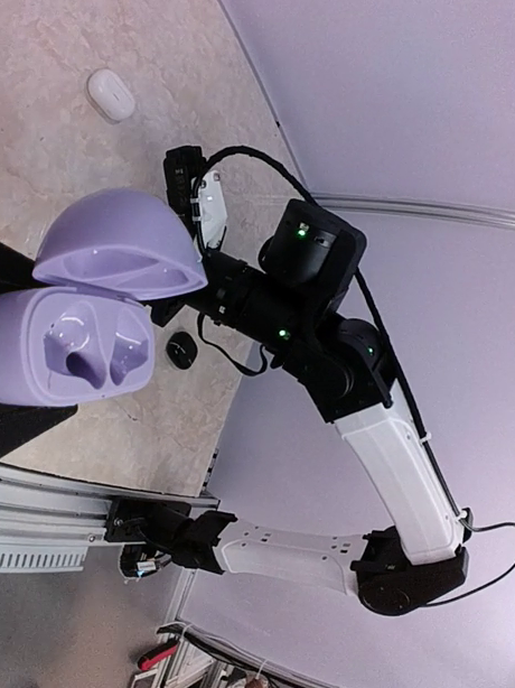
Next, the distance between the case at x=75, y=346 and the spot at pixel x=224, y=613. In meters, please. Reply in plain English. approx 0.79 m
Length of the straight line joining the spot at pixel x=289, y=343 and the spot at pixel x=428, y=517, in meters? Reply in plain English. Roughly 0.20 m in a straight line.
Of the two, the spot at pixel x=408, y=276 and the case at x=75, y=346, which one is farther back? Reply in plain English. The spot at pixel x=408, y=276 sits farther back.
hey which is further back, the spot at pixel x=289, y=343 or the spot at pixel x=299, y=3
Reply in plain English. The spot at pixel x=299, y=3 is further away.
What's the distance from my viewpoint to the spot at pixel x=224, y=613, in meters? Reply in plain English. Around 0.65 m.
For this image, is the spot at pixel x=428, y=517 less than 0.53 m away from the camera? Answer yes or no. Yes.
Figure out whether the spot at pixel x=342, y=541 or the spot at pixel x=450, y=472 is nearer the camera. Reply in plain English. The spot at pixel x=342, y=541 is nearer the lens.
